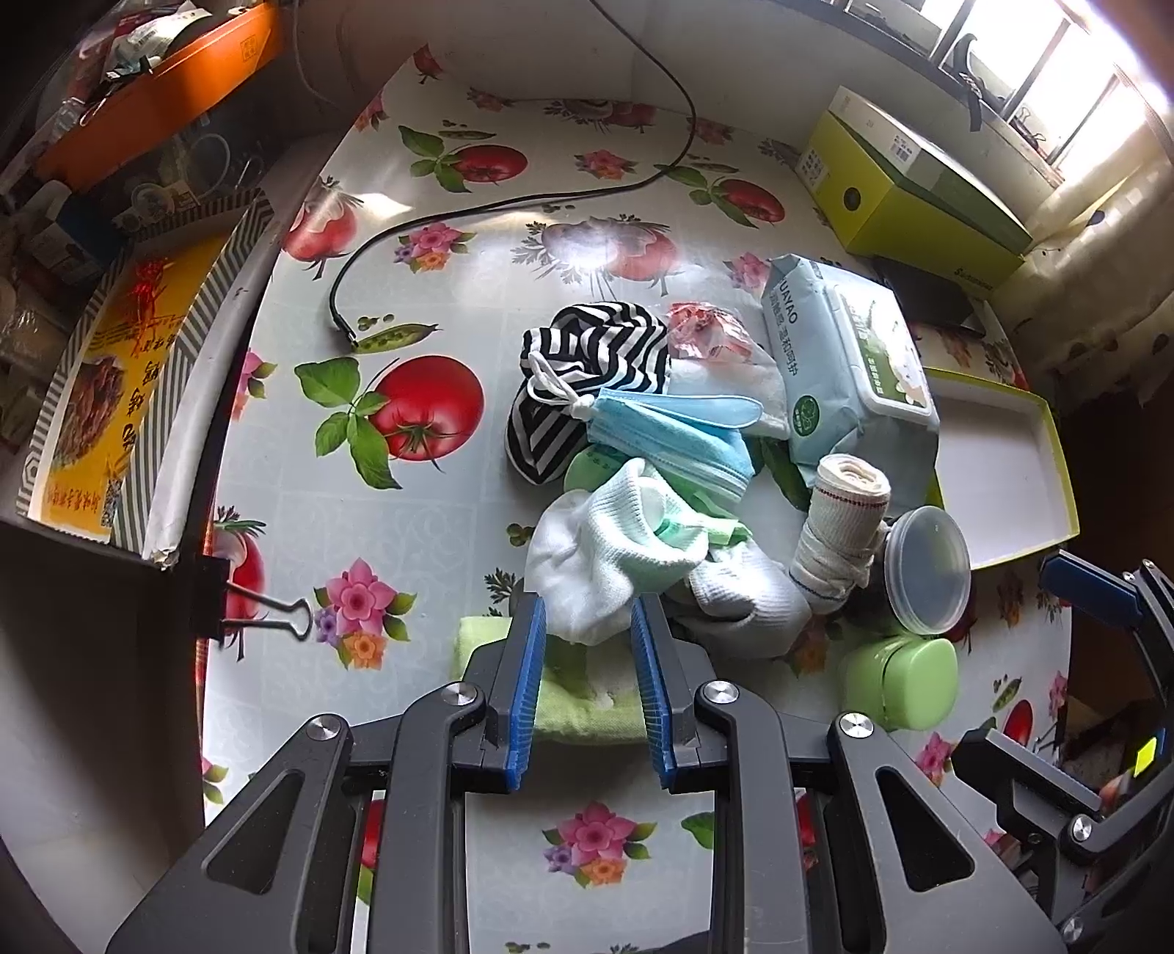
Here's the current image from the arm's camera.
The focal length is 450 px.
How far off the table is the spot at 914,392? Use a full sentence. Relative to the table, the height of the spot at 914,392 is 69 millimeters.
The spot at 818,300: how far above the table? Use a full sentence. Relative to the table, the height of the spot at 818,300 is 58 millimeters.
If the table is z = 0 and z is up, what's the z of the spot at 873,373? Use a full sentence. Measured up from the table, the spot at 873,373 is at 68 millimeters.
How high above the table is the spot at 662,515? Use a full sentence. Measured up from the table, the spot at 662,515 is at 53 millimeters.
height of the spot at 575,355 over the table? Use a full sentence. Relative to the table, the height of the spot at 575,355 is 44 millimeters.
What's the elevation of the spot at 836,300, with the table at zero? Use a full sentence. Measured up from the table, the spot at 836,300 is at 64 millimeters.
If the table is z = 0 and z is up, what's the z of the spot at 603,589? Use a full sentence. Relative to the table, the height of the spot at 603,589 is 62 millimeters.
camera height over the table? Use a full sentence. The lens's height over the table is 229 millimeters.
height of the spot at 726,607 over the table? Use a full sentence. Relative to the table, the height of the spot at 726,607 is 54 millimeters.
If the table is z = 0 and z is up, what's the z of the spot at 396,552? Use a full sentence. Relative to the table, the height of the spot at 396,552 is 0 millimeters.
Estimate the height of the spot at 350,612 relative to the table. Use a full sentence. The spot at 350,612 is 0 millimeters above the table.
